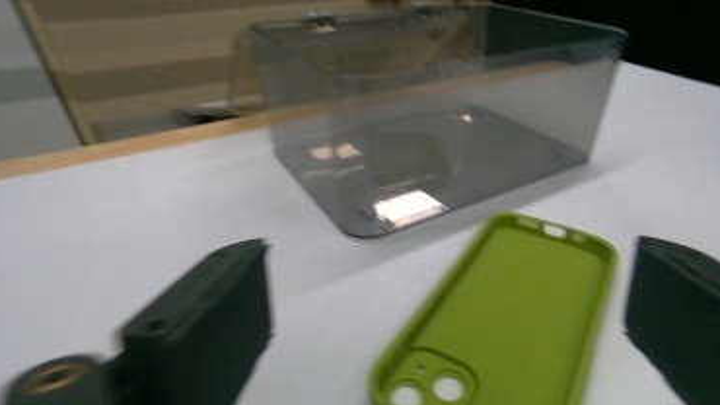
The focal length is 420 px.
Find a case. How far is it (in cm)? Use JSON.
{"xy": [501, 330], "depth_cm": 20.0}
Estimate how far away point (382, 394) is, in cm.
17.3
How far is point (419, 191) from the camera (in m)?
0.26
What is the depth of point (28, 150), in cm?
111.5
